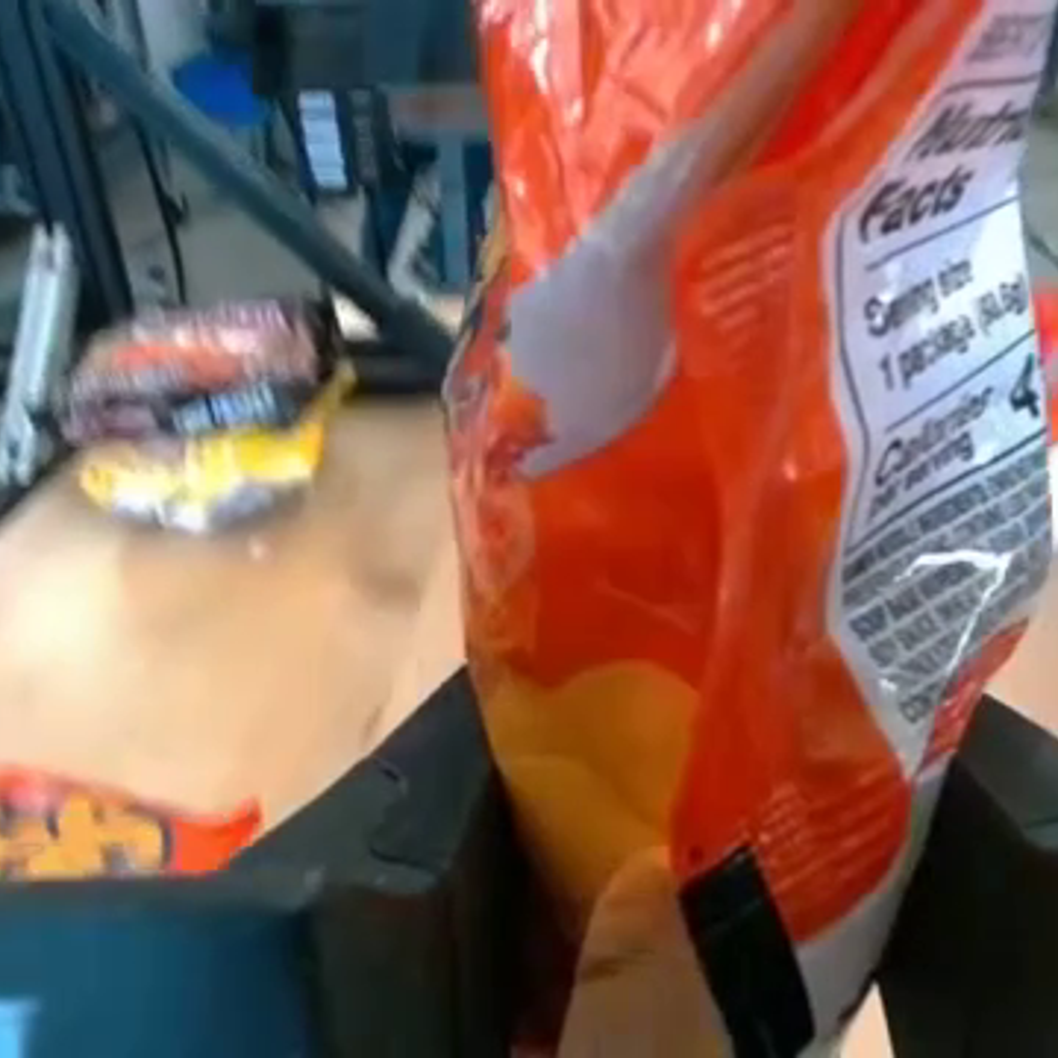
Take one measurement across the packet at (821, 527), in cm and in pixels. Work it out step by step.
True size ≈ 4.5 cm
Edges: (459, 527), (1050, 527)
Apparent size = 1050 − 459 = 591 px
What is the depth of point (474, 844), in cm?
6.4
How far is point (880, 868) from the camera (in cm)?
7.3
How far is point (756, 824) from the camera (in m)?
0.069
